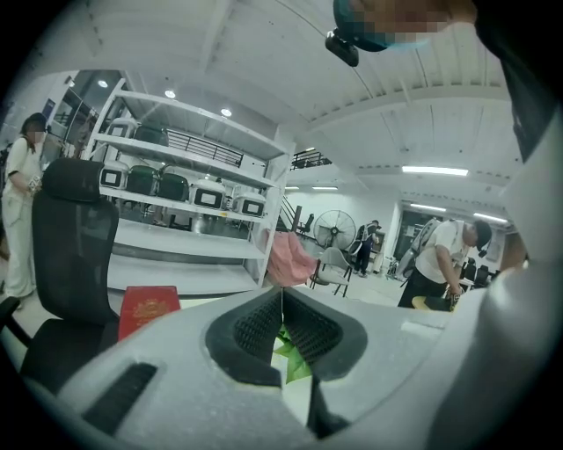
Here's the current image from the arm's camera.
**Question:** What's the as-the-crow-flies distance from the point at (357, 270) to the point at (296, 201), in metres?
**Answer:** 3.92 metres or so.

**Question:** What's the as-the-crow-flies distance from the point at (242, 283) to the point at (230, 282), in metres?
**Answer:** 0.16 metres or so.

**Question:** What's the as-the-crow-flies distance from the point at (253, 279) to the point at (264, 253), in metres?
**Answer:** 0.53 metres or so.

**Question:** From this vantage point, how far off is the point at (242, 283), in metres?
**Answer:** The depth is 1.63 metres.

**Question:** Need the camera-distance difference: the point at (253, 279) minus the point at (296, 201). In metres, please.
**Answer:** -4.39 metres.

